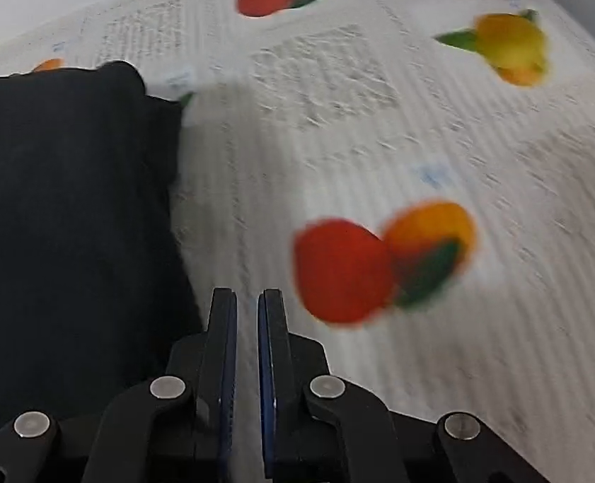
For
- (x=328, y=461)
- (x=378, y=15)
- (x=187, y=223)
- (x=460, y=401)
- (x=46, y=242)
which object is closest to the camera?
(x=328, y=461)

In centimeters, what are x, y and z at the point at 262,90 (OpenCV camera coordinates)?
(-2.0, -9.2, 25.4)

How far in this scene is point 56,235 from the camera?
0.435 ft

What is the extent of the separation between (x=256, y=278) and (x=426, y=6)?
239mm

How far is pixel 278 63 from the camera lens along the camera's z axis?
266mm

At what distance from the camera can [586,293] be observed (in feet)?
0.53

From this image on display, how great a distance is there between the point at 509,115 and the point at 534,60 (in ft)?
0.20

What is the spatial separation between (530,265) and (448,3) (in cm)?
21.4

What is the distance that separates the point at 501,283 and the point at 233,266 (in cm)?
12.0

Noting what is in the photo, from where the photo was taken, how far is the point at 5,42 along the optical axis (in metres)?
0.37

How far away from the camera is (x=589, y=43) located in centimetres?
23.8

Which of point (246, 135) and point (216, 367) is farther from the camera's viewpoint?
point (246, 135)

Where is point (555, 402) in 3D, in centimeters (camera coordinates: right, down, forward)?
(10.5, 6.7, 14.4)

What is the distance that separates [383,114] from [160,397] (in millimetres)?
203

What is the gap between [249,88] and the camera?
25.8 centimetres

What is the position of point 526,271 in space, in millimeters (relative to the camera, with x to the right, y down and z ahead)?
(102, 15, 174)

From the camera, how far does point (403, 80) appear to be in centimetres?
24.2

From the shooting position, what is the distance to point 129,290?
13.0 cm

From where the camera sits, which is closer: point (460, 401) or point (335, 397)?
point (335, 397)

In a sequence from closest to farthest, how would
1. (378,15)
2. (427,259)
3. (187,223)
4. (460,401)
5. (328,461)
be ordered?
(328,461)
(460,401)
(427,259)
(187,223)
(378,15)

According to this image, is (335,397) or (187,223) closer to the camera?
(335,397)

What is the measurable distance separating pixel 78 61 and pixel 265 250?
26.1 cm

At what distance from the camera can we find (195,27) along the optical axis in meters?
0.31
